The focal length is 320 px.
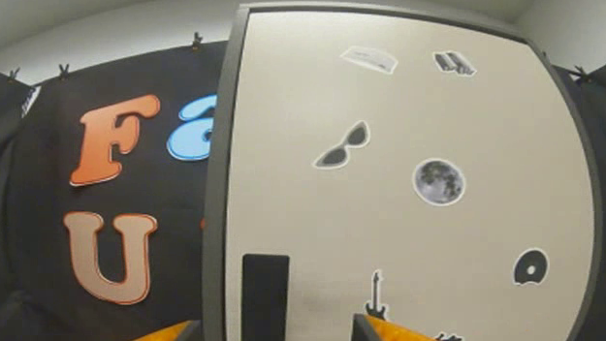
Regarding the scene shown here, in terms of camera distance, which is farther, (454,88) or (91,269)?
(91,269)

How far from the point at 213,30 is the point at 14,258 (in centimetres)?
155.0

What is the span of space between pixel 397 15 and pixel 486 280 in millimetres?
385

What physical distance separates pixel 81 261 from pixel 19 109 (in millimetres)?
777

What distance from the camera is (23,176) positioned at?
2.542ft

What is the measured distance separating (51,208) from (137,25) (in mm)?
1458

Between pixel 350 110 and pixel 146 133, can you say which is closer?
pixel 350 110

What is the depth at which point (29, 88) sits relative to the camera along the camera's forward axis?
917 mm

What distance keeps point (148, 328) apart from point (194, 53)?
36.78 inches

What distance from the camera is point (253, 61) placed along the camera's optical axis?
0.340 meters

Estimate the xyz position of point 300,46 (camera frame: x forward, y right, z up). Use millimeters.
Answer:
(345, -1, 168)

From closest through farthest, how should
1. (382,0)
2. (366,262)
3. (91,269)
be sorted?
(366,262)
(91,269)
(382,0)

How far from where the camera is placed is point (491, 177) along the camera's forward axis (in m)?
0.293

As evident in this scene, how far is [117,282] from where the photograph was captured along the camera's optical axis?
26.71 inches

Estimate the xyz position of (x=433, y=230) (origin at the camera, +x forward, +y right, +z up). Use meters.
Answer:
(0.280, 0.126, -0.061)

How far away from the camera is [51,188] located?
2.516 feet

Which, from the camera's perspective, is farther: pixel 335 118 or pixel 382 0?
pixel 382 0

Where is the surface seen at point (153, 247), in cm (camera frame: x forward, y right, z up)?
(69.8, -36.8, -20.9)

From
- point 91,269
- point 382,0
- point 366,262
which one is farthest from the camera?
point 382,0

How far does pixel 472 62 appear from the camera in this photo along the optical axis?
337 mm

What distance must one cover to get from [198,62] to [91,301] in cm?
87.0

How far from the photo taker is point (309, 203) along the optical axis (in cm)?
29.0

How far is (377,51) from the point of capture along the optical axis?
34.0 centimetres
